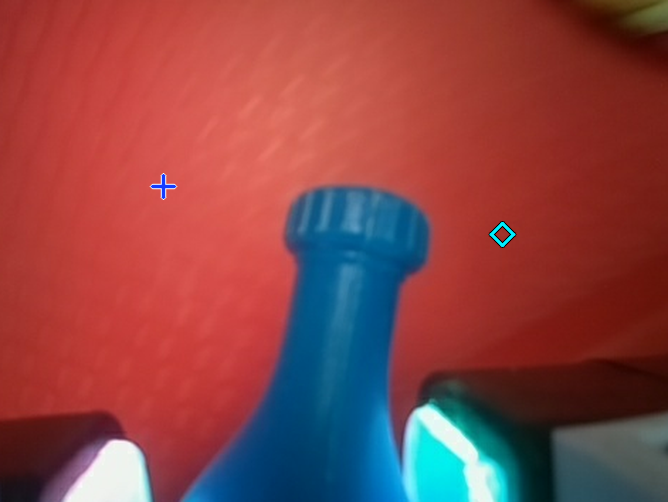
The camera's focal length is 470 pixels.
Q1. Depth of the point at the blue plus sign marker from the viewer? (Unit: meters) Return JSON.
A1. {"estimate_m": 0.123}

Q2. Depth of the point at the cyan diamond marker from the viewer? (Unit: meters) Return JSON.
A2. {"estimate_m": 0.128}

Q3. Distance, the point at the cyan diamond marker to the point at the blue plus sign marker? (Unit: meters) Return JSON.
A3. {"estimate_m": 0.091}

